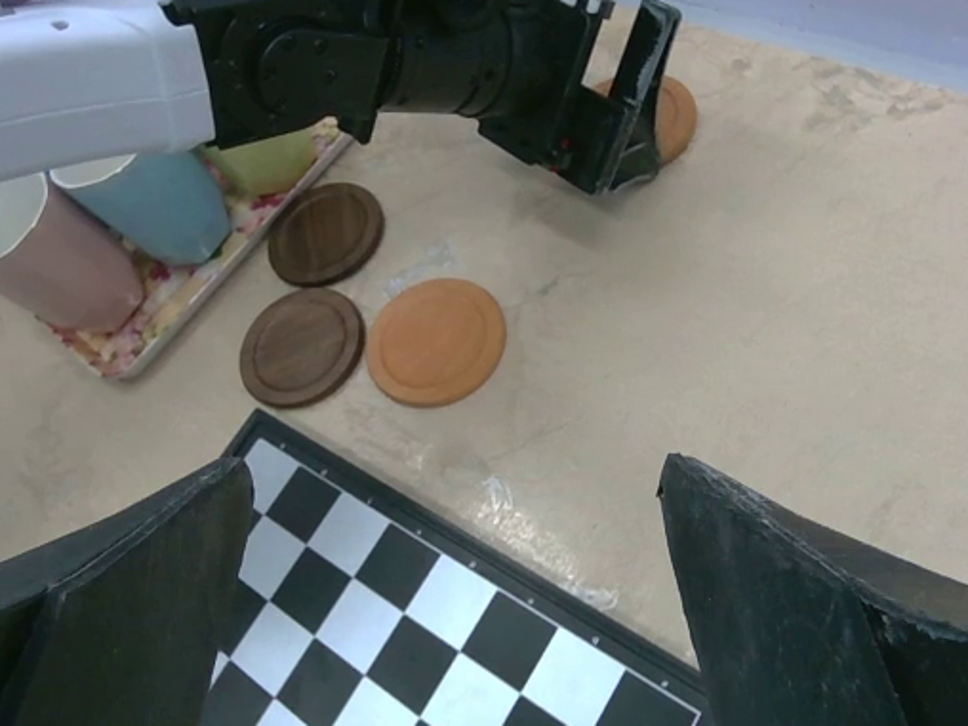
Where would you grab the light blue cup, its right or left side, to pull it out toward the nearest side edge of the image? Left.
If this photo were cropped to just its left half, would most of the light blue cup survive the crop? Yes.
